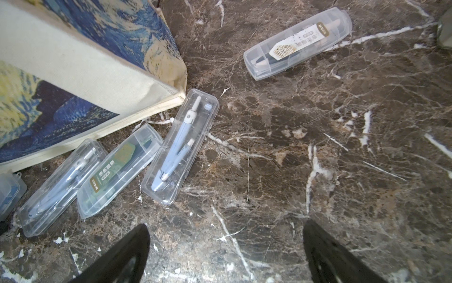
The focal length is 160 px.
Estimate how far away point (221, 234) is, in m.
0.18
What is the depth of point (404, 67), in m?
0.18
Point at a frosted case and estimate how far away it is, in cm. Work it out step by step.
Location: (134, 153)
Opposite edges: (104, 159), (128, 183)
Size in the image = √((128 − 104)² + (183 − 159)²) = 34 px
True size ≈ 4.4 cm
Distance = focal length × true size / size in the image = 160 × 4.4 / 34 = 20.7 cm
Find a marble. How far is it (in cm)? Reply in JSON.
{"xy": [327, 143], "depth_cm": 18.1}
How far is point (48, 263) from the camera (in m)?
0.21
